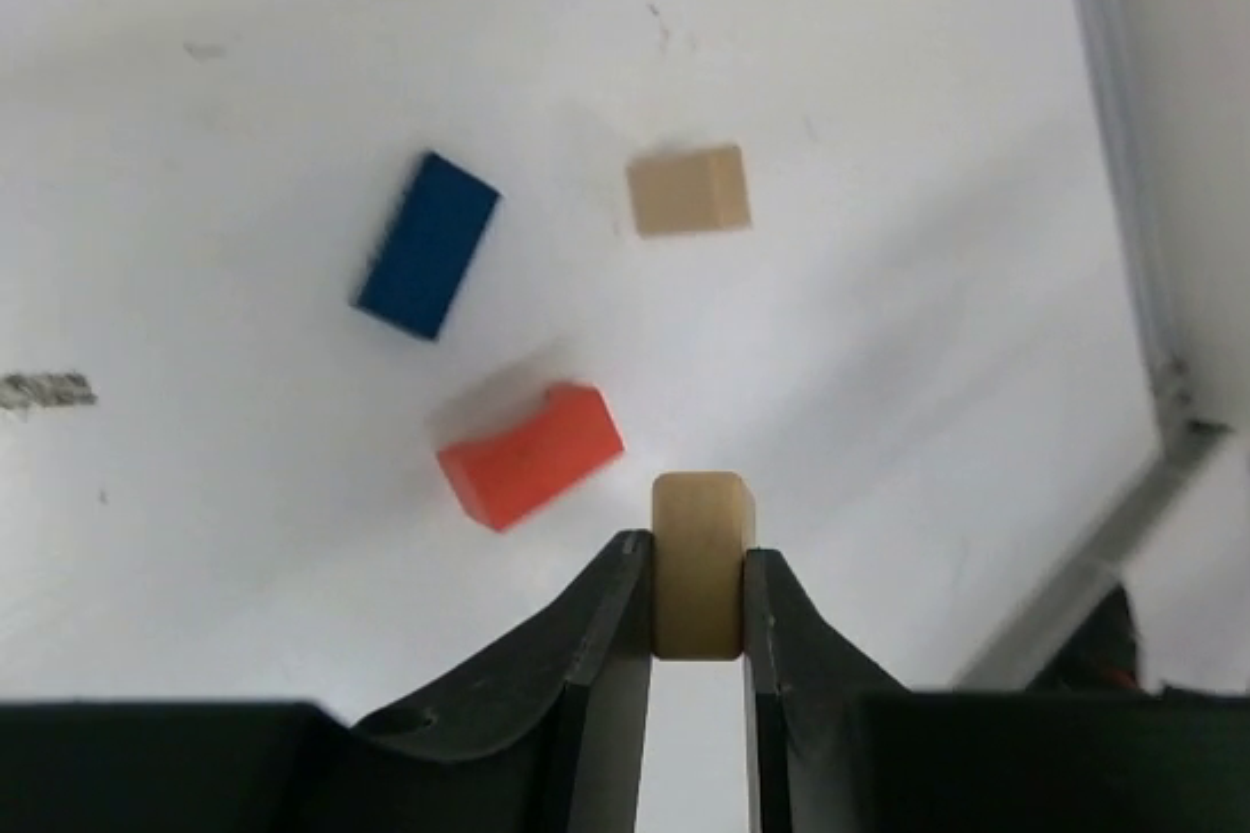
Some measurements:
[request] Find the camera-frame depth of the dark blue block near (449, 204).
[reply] 31.3 cm
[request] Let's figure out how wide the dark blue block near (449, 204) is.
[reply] 2.8 cm
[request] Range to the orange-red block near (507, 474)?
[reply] 32.4 cm
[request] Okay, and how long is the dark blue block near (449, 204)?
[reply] 5.9 cm
